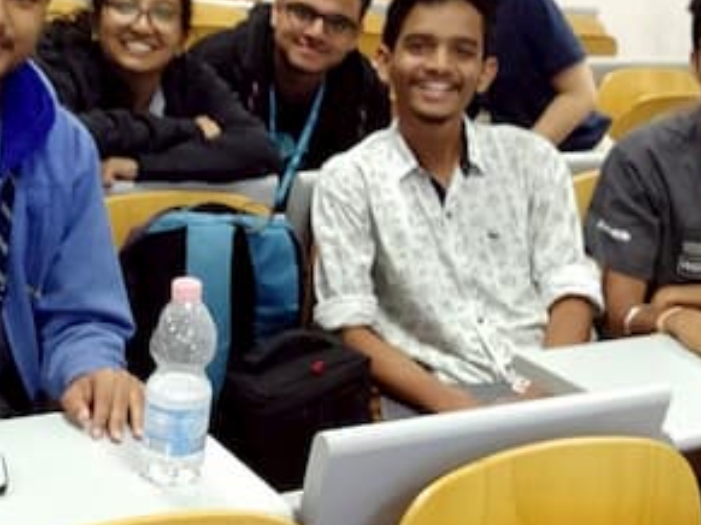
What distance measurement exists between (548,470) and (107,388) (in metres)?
0.59

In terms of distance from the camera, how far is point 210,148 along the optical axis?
2652 mm

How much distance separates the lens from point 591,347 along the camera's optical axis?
2241 mm

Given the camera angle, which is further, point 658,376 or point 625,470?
point 658,376

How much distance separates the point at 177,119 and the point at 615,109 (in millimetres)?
2024

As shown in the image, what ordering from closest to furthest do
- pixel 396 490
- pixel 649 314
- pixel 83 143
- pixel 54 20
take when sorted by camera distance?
1. pixel 396 490
2. pixel 83 143
3. pixel 649 314
4. pixel 54 20

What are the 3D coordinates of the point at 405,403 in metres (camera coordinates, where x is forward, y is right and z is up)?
(2.22, 0.09, -0.24)

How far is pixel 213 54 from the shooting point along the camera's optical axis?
3.15 metres

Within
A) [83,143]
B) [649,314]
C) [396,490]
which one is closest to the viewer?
[396,490]

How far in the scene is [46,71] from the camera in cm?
276

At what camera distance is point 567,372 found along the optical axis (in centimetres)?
211

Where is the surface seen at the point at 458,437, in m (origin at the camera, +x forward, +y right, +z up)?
(1.54, 0.13, -0.20)

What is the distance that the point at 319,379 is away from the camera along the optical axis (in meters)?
2.00

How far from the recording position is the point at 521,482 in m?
1.52

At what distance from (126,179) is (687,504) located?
4.37ft

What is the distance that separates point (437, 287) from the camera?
2.36 m

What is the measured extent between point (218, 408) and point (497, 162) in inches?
30.0

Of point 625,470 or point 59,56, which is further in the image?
point 59,56

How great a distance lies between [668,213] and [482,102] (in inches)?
47.3

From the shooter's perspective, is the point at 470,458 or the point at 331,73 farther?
the point at 331,73

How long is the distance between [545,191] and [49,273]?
1031 millimetres

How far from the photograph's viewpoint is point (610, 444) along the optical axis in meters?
1.59

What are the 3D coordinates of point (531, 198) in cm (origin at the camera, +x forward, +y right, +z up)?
(250, 34, 12)
